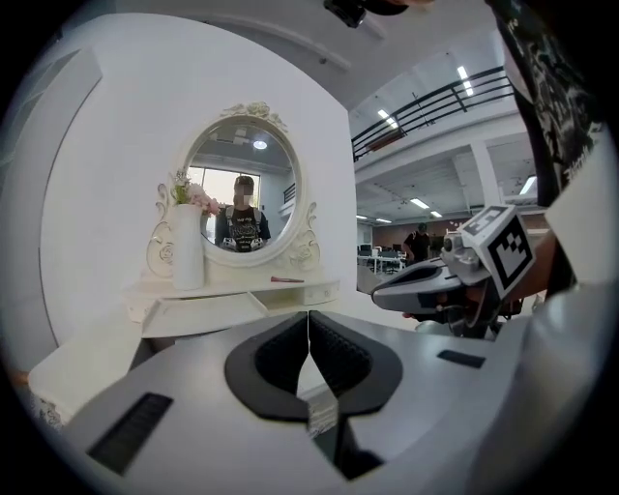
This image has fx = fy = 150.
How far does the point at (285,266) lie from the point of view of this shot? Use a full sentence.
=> From the lens, the point at (285,266) is about 58.4 centimeters away.
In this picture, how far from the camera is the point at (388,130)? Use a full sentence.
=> The point at (388,130) lies at roughly 250.6 centimeters from the camera.
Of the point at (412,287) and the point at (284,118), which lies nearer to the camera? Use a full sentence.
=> Looking at the point at (412,287) and the point at (284,118), the camera sits closer to the point at (412,287).
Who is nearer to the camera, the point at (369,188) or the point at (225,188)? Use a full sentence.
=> Of the point at (369,188) and the point at (225,188), nearest the camera position is the point at (225,188).
